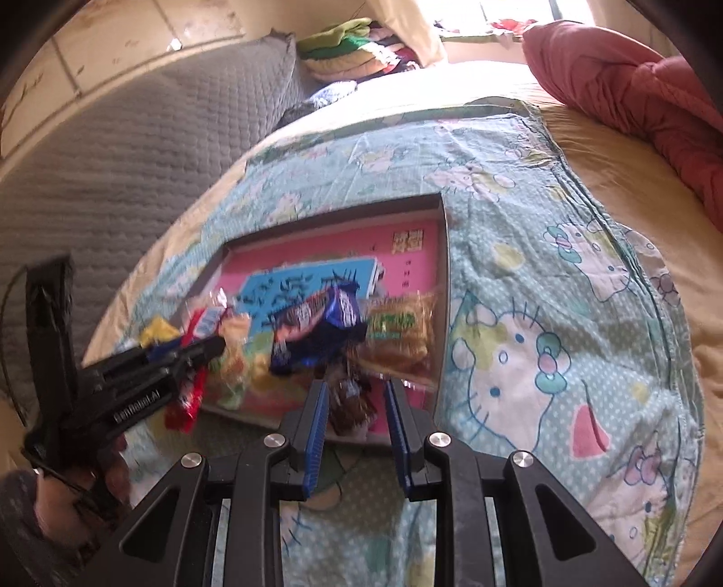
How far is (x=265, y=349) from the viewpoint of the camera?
19.4 centimetres

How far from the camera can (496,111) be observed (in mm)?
399

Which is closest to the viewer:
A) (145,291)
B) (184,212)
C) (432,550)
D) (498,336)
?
(432,550)

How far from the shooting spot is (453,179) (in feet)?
0.998

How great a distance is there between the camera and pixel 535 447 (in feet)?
0.387

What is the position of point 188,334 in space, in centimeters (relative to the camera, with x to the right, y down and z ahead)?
(-14.5, 1.5, 20.6)

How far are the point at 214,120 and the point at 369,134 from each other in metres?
0.698

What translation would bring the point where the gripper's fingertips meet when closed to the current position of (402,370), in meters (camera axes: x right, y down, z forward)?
(0.024, -0.006, 0.027)

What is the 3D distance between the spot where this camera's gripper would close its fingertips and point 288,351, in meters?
0.054

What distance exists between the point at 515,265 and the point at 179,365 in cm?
26.2

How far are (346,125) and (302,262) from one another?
450 mm

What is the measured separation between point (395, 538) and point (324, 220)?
0.300m

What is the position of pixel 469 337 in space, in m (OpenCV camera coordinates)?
(0.074, 0.014, 0.176)

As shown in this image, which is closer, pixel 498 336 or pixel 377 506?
pixel 377 506

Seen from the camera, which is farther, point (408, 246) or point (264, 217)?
point (264, 217)

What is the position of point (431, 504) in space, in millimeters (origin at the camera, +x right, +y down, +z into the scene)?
(38, 97, 116)

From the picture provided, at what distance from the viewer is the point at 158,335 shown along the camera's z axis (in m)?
0.229

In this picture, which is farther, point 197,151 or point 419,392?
point 197,151

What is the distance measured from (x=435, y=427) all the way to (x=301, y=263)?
0.246m

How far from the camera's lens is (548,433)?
0.120m

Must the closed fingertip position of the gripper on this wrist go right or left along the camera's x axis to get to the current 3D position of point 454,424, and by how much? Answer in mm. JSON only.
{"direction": "right", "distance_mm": 53}

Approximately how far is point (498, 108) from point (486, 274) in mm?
480

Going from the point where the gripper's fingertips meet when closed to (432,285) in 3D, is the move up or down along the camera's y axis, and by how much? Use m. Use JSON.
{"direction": "up", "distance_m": 0.061}

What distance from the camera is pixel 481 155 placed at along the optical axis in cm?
32.0

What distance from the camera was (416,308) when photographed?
171mm

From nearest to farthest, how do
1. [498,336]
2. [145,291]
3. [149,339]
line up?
[498,336]
[149,339]
[145,291]

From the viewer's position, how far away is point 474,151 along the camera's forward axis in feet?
1.086
